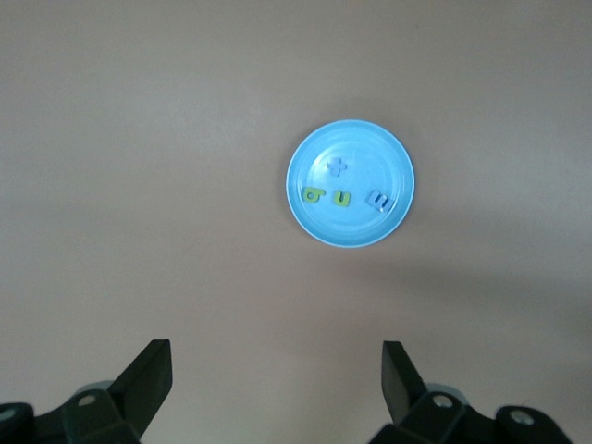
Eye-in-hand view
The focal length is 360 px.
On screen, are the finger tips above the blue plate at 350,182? no
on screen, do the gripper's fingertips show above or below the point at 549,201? below
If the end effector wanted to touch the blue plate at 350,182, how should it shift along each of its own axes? 3.6 inches to the right / 3.8 inches up / 16.8 inches forward
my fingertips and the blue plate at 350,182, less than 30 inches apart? yes
